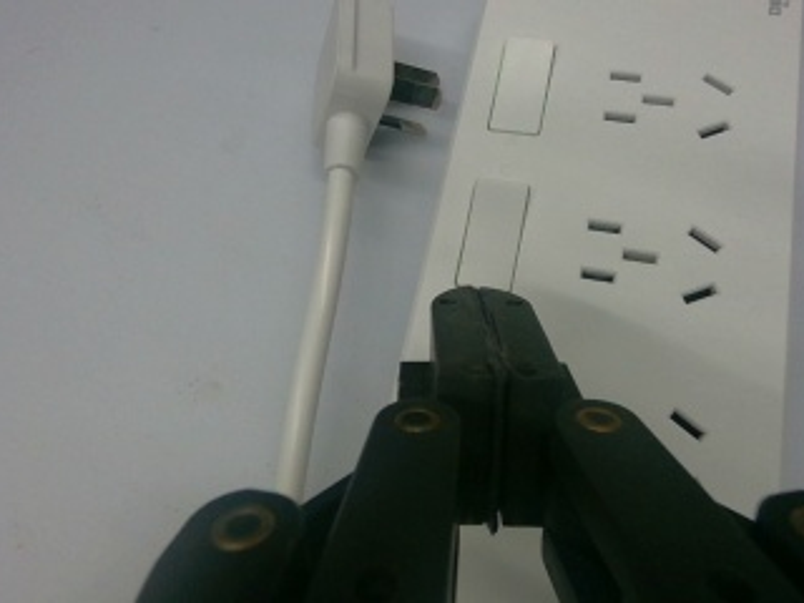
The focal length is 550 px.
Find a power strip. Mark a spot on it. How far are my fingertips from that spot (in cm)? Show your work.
Where the fingertips would meet: pixel (471, 343), depth ≈ 11.2 cm
Power strip: pixel (616, 207), depth ≈ 13.5 cm
Forward = object depth − fingertip depth = 13.5 − 11.2 = 2.3 cm
Right of the fingertips ≈ 3.8 cm
Down from the fingertips ≈ -3.2 cm
Distance = √(forward² + right² + down²) = √(2.3² + 3.8² + (-3.2)²) = 5.5 cm
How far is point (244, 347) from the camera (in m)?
0.162
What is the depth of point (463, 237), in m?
0.136
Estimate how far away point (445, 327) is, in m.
0.090
